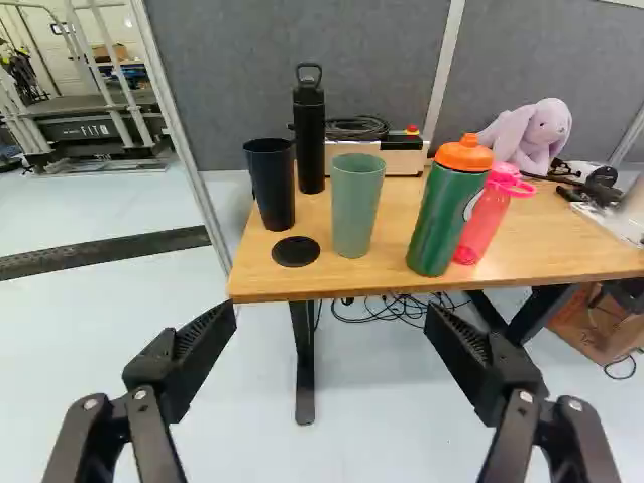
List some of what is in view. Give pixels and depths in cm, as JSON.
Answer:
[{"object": "black cup", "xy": [272, 188], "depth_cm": 45.1}, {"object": "flat black disc", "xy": [295, 251], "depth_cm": 46.2}, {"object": "orange-lidded bottle", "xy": [446, 213], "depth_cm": 33.0}, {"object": "pink bottle", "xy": [487, 222], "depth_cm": 37.3}, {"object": "green cup", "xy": [354, 207], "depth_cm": 37.4}]

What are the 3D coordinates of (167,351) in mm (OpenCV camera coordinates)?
(-78, 56, 121)

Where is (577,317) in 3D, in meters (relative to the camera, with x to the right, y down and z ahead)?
(1.063, 0.314, 0.924)

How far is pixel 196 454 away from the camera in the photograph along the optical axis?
771 mm

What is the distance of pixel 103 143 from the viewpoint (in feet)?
8.431

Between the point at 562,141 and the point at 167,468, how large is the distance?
104.0 centimetres

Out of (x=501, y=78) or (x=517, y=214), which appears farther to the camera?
(x=501, y=78)

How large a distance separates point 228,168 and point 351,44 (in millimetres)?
560

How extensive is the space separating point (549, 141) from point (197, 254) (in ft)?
5.682

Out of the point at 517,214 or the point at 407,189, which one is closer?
the point at 517,214

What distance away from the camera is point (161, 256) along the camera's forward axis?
1551 mm

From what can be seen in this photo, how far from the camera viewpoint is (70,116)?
7.792ft

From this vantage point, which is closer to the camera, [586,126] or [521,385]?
[521,385]

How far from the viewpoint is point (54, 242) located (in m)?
1.703

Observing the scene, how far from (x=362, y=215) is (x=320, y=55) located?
0.609 metres

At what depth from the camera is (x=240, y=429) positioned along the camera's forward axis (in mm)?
823

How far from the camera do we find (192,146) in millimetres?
848

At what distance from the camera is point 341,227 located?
0.407 metres
